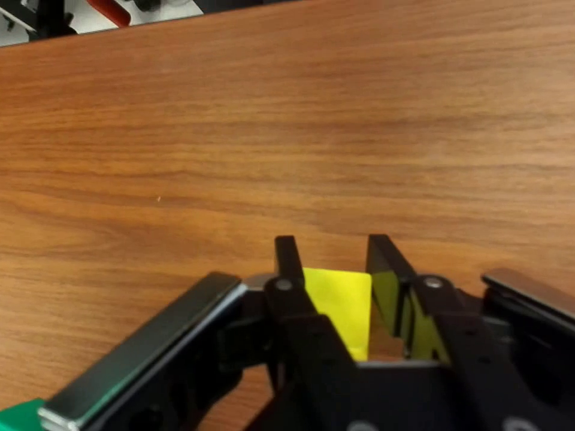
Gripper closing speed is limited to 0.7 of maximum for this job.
[request] If I drew a straight line from the yellow block @ [342, 299] to the point at [548, 121], how long would it be? Measure in centimetres. Just the number.
[reply] 11.5
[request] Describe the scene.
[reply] A black gripper reaches in from the bottom of the view, with a yellow block between its fingers. Below it is a brown wood-grain surface that is mostly bare. A bit of green shows in the bottom left corner, and some dark and red items are partly visible past the surface's far edge at the top left.
[request] I want to know how far the point at [479, 18] is from the point at [19, 303]. Measure in centimetres. Just the number.
[reply] 29.5
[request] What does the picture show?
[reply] It shows a black gripper with a yellow block between its fingers over a wood-grain surface.
[request] Compared with the yellow block @ [342, 299], is the point at [19, 303] closer to the camera?
[reply] No.
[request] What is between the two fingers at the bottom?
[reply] It is a yellow block.
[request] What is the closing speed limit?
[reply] 0.7 of maximum
[request] Let me check the distance from the point at [459, 316] to the point at [516, 148]. Measure in centimetres. Just the number.
[reply] 11.5
